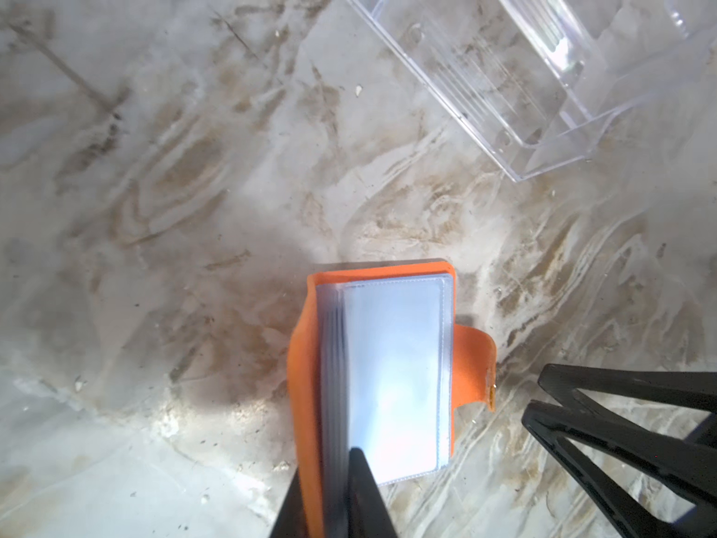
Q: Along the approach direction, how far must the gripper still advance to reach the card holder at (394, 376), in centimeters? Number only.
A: 5.4
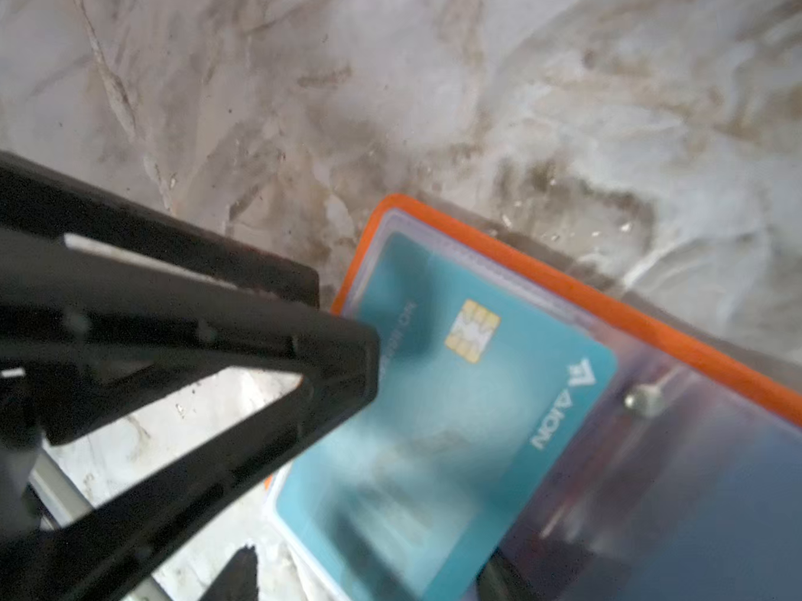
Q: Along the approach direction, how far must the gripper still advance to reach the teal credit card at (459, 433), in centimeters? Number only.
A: 0.7
